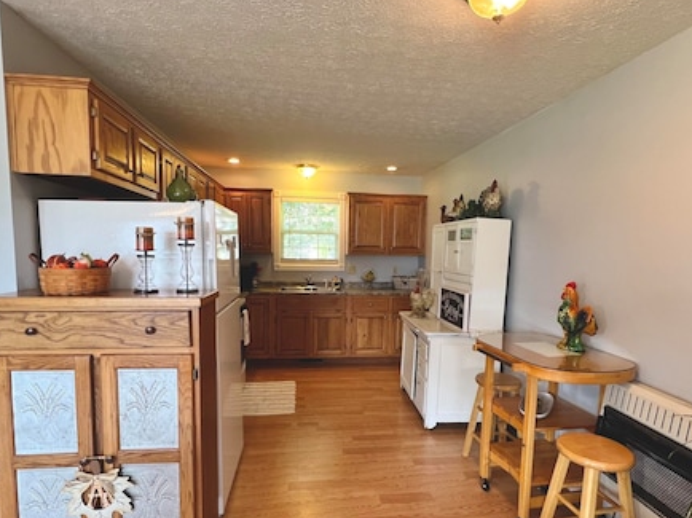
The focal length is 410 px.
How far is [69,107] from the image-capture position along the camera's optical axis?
1885 mm

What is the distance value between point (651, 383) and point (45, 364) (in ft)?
8.93

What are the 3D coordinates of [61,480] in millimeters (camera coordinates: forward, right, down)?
(1662, -1163, 915)

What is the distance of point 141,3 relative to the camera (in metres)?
1.80

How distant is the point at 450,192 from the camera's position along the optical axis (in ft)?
15.3

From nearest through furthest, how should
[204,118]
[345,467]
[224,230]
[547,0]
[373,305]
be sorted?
1. [547,0]
2. [224,230]
3. [345,467]
4. [204,118]
5. [373,305]

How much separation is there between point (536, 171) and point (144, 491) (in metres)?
3.07

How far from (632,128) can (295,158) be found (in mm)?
3284

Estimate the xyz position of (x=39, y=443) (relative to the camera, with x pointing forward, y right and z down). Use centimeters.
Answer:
(165, -124, 75)

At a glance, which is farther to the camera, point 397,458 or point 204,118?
point 204,118

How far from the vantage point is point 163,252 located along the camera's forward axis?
2.06m

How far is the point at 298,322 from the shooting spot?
4.95 metres

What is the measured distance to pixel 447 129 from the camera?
3.51 m

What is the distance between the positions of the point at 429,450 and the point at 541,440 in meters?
0.76

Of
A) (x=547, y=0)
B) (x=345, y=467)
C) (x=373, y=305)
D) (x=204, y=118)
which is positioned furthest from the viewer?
(x=373, y=305)

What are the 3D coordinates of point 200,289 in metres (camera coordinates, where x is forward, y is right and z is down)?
(2.05, -0.72, 0.16)

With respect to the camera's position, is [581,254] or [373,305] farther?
[373,305]

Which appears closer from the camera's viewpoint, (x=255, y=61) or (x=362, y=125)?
(x=255, y=61)

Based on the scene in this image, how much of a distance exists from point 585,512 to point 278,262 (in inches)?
174

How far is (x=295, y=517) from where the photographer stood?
7.05 ft

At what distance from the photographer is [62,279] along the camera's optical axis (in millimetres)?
1655

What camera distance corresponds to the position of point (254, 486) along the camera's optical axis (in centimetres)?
243

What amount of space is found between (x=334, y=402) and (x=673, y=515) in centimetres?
264
